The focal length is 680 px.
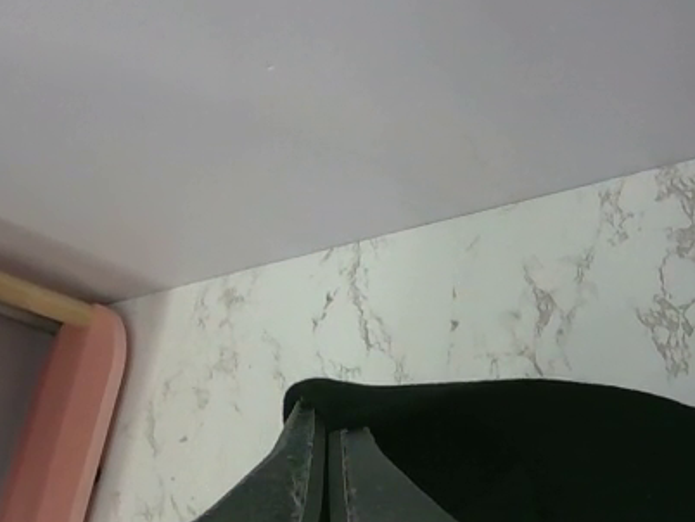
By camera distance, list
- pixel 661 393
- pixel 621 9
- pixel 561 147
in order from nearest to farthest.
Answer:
pixel 621 9, pixel 661 393, pixel 561 147

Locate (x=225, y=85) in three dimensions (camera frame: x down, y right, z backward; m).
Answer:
(-0.106, -0.074, -0.421)

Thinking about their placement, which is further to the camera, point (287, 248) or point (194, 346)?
point (194, 346)

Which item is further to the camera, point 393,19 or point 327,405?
point 393,19

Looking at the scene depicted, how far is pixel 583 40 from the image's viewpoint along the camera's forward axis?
13.81 inches

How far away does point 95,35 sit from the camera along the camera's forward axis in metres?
0.397

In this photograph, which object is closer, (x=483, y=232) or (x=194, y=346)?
(x=483, y=232)

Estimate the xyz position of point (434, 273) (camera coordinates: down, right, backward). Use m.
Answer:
(0.011, 0.067, -0.519)

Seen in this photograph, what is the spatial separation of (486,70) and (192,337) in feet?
1.425

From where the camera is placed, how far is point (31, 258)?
0.737 m

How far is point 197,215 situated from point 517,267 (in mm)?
275

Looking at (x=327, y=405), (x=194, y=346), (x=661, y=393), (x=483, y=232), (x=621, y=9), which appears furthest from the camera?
(x=194, y=346)

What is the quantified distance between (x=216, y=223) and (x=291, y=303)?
97 millimetres

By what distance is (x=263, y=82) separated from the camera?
415mm

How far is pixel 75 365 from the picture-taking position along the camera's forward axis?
30.64 inches

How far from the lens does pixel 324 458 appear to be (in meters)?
0.103

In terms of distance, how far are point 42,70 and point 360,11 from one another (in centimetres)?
21.3

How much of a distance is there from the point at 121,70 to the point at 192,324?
0.338 metres

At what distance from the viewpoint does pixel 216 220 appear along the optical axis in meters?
0.591

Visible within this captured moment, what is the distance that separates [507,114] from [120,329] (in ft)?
1.719

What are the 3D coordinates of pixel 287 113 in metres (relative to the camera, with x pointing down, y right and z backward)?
(-0.093, -0.038, -0.438)

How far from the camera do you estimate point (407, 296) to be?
1.732ft

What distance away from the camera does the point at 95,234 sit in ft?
2.148
